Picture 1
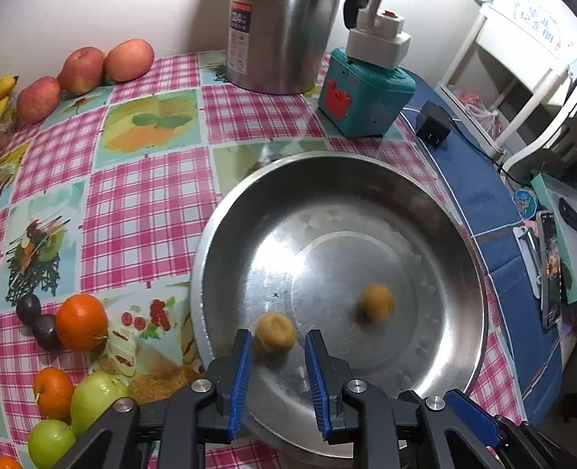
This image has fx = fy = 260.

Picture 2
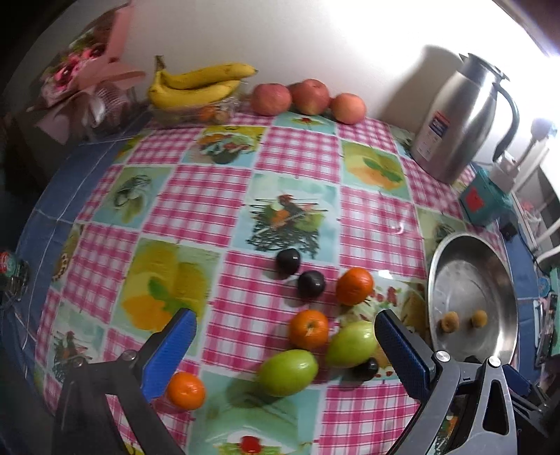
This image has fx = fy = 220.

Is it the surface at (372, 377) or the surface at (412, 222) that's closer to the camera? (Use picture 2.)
The surface at (372, 377)
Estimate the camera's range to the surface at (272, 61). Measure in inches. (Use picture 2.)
12.6 inches
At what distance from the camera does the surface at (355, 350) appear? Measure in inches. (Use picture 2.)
6.2 inches
